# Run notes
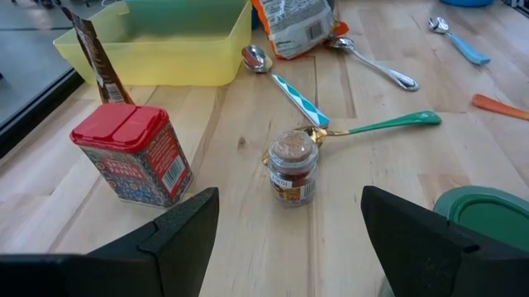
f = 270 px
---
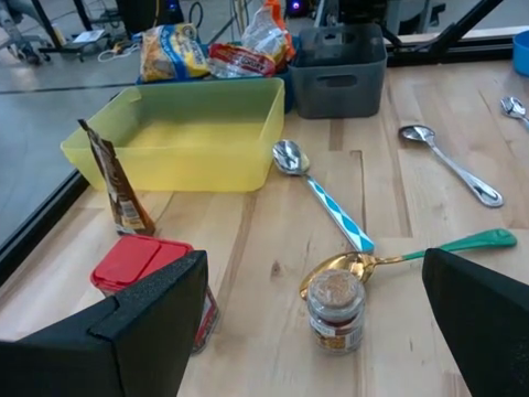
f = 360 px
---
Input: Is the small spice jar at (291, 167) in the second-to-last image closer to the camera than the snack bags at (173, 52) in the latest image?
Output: yep
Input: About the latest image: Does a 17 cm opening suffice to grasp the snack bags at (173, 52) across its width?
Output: yep
